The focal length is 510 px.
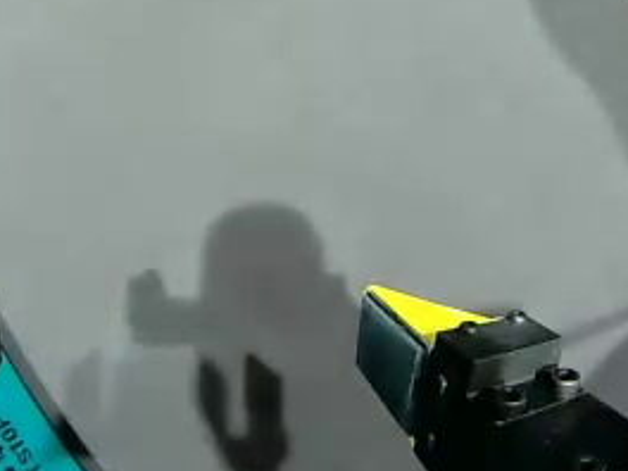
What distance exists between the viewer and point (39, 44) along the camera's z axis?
0.291 m

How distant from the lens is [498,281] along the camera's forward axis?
33.5 centimetres

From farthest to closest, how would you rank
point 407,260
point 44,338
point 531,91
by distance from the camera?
point 531,91
point 407,260
point 44,338

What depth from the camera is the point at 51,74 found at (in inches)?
11.47

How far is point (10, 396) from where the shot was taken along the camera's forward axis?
245 mm

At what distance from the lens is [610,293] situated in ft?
1.159

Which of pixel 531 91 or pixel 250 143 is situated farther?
pixel 531 91

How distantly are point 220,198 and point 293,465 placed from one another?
0.178 meters

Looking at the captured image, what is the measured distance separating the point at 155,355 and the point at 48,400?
76 millimetres

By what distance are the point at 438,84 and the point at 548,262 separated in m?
0.153

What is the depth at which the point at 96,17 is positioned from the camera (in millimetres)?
300

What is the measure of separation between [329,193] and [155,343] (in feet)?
0.463

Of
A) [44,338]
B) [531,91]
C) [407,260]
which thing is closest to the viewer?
[44,338]

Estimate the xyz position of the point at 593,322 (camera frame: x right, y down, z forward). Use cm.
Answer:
(22.0, 7.9, 34.8)

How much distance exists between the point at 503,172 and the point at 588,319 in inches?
5.44

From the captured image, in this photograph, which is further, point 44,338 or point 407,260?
point 407,260

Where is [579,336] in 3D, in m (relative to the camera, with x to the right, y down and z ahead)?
(0.205, 0.087, 0.344)

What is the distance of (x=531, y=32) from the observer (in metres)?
0.362

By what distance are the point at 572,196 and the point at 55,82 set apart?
15.15 inches

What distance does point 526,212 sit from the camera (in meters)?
0.344

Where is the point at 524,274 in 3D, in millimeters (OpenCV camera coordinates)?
(151, 34, 339)

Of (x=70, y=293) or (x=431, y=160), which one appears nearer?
(x=70, y=293)

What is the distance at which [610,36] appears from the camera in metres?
0.380
